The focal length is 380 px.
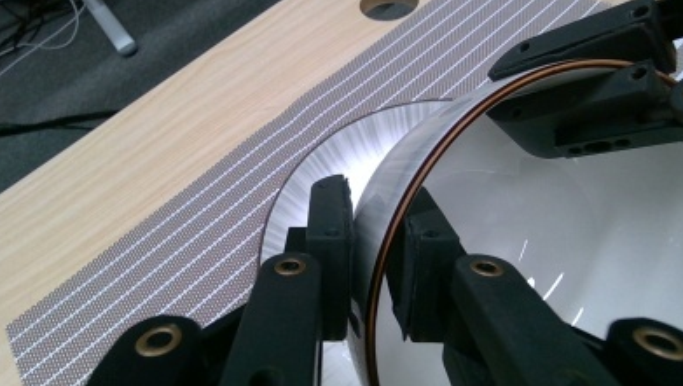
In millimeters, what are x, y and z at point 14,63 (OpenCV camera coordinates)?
(-1300, -514, 1466)

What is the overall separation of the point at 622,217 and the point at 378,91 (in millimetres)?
176

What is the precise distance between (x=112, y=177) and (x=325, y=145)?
0.168 m

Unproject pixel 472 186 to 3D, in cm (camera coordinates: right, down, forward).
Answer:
(4.8, -0.3, 14.0)

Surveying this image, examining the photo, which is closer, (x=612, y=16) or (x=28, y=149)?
(x=612, y=16)

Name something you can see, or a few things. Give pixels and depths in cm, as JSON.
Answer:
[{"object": "white plate", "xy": [331, 156], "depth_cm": 22.0}]

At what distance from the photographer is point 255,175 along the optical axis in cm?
25.2

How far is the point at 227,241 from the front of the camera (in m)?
0.231

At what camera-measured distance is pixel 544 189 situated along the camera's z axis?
143 millimetres

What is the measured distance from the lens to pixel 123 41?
137.4 centimetres

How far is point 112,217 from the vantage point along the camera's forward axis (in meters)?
0.253

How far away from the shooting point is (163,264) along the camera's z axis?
0.230 m

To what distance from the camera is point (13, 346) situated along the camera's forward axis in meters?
0.218

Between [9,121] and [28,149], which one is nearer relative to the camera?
[28,149]

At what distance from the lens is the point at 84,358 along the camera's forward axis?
20.8 centimetres

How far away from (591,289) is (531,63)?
0.088 meters

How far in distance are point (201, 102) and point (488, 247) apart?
242mm

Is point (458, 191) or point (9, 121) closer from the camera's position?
point (458, 191)
